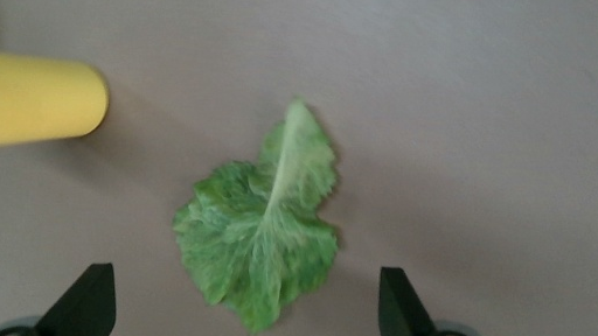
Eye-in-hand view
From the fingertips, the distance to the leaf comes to 0.169 meters.
